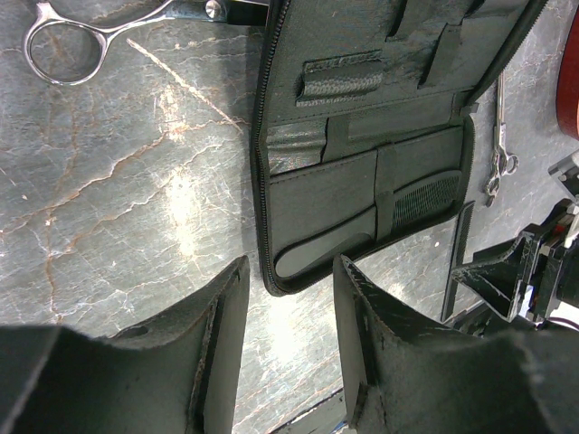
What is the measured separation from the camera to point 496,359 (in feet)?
0.113

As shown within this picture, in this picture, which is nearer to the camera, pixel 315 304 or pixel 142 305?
pixel 142 305

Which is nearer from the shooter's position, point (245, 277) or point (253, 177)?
point (245, 277)

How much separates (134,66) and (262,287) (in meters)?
0.161

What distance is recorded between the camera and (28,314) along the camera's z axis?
0.167 meters

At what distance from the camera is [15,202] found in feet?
0.482

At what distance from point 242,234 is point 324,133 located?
8.1 centimetres

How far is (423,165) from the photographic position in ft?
0.963

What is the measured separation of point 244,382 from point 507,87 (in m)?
0.366

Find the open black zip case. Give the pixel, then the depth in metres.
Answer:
(371, 154), 0.252 metres

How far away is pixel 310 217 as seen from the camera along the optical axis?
24.2cm

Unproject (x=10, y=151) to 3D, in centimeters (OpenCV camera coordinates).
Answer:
(-11.3, -2.7, 13.9)

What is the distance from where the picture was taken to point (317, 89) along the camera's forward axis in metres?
0.187

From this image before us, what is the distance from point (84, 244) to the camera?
0.170m

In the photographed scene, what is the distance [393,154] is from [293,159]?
93mm

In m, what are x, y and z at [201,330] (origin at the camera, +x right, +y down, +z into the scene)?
(-0.020, 0.024, 0.076)

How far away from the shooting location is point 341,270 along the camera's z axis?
12.3cm

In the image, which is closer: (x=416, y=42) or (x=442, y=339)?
(x=442, y=339)
